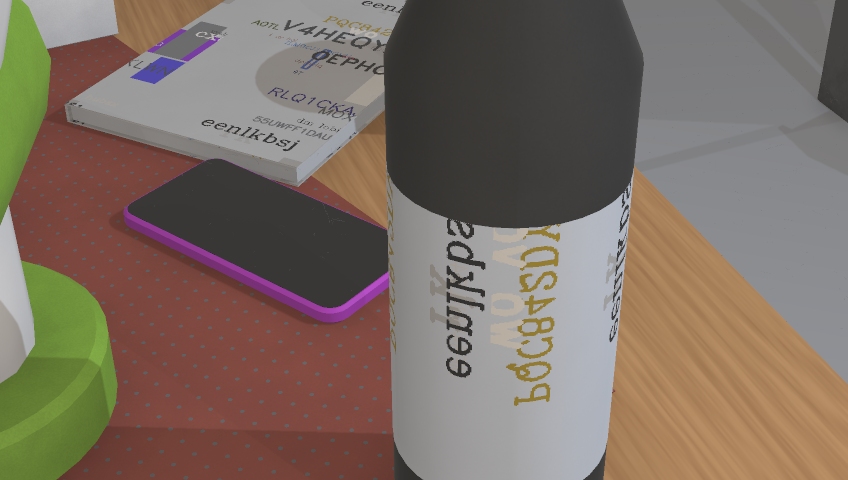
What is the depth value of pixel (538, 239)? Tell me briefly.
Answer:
Around 0.379 metres.
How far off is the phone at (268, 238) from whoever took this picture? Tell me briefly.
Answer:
Maybe 0.625 metres.
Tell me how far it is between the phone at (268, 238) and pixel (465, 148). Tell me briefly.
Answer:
They're about 0.275 metres apart.
